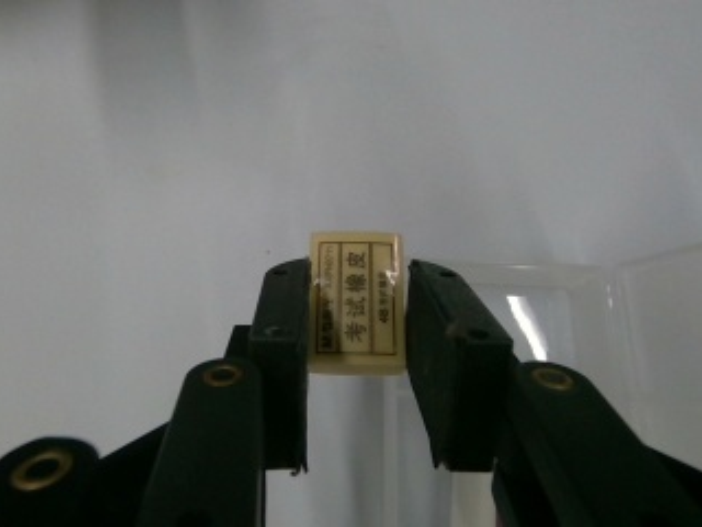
camera distance: the spot at pixel (x=347, y=326) less than the spot at pixel (x=343, y=82)? Write 1 for yes and 0 for no.
Answer:
1
For the spot at pixel (x=461, y=391) and the spot at pixel (x=700, y=108), which is farther from the camera?
Answer:
spot at pixel (x=700, y=108)
How far from the camera would you say the spot at pixel (x=29, y=260) is? Answer in centimetres. Number only.
Answer:
16.6
Are the camera and the spot at pixel (x=323, y=189) less than 9 cm apart? Write 1 for yes and 0 for no.
Answer:
0
Tell me the distance from the camera to the spot at pixel (x=207, y=189). Answer in centimetres. Number only.
Answer:
18.2
Please give distance of the spot at pixel (x=461, y=391) from the spot at pixel (x=347, y=326). Answer in centimetres. Number only.
Answer:
2.8
